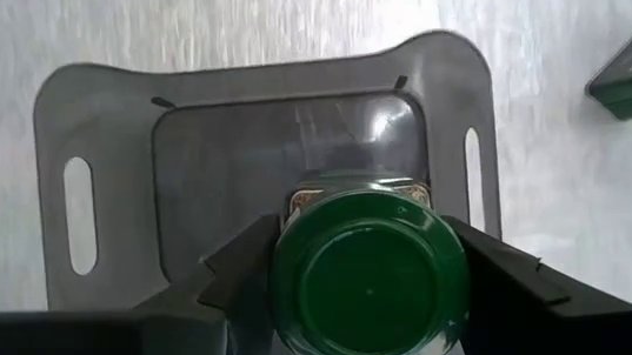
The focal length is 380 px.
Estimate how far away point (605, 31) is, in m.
0.229
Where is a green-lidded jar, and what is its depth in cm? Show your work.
Position in the image: (370, 272)
Endpoints: (270, 280), (467, 280)
Apparent span = 467 - 270 = 197 px
True span ≈ 4.2 cm
Depth = focal length * true span / apparent span = 380 * 4.2 / 197 = 8.1 cm
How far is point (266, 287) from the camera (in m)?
0.084
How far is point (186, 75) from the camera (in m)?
0.244
